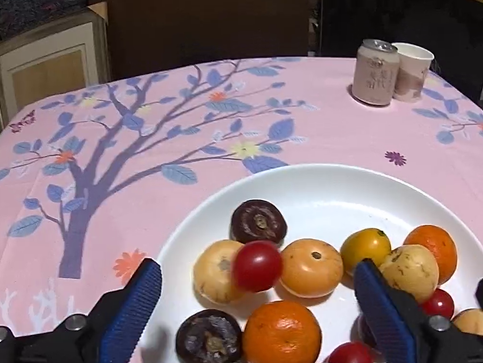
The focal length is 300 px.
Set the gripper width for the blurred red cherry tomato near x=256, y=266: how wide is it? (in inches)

Something like 1.1 in.

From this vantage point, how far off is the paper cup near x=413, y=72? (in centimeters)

Close to 37.8 cm.

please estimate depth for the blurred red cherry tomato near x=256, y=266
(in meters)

The blurred red cherry tomato near x=256, y=266 sits about 0.161 m away.

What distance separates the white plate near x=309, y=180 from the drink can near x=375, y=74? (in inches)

About 9.1 in.

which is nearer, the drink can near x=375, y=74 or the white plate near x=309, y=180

The white plate.

